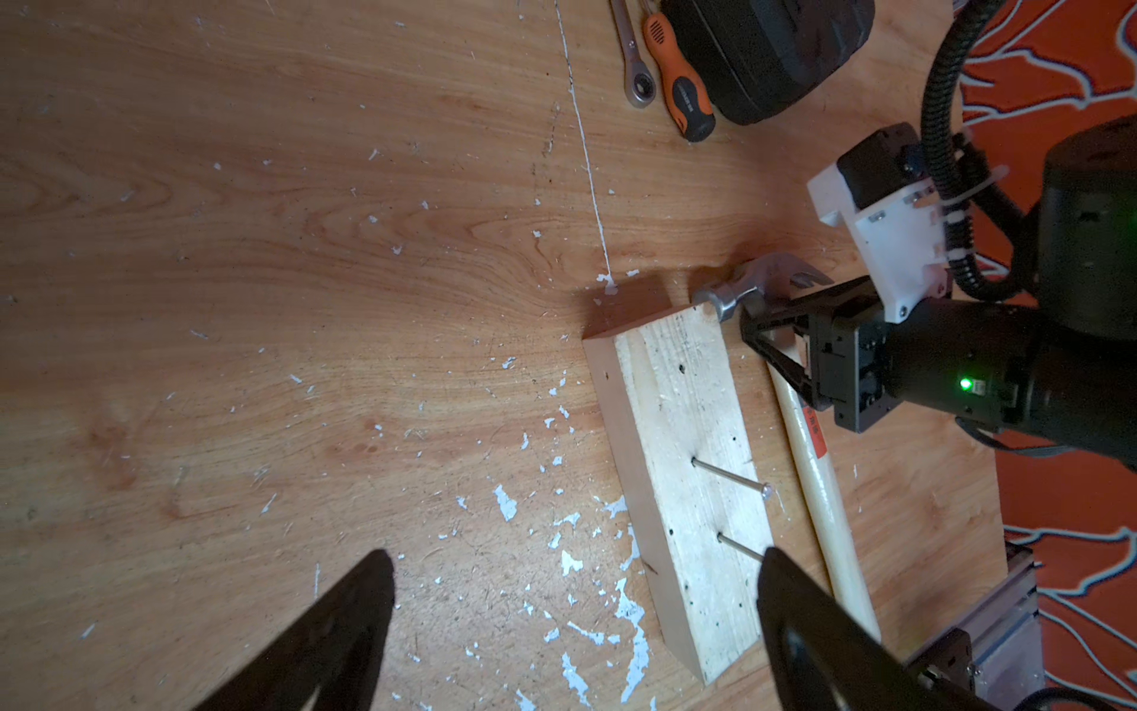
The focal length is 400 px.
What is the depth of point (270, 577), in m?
0.177
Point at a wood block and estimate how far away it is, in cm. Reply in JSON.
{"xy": [657, 364], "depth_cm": 22.9}
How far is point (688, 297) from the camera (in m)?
0.293
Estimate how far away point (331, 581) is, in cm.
18.7
